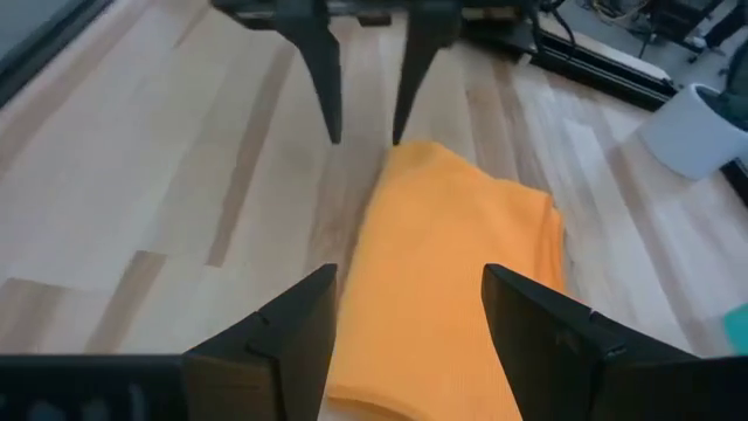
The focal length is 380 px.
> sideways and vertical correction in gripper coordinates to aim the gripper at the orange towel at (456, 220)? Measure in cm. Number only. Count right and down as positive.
5.0, 5.0
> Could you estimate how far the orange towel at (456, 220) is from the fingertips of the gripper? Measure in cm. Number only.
18.3
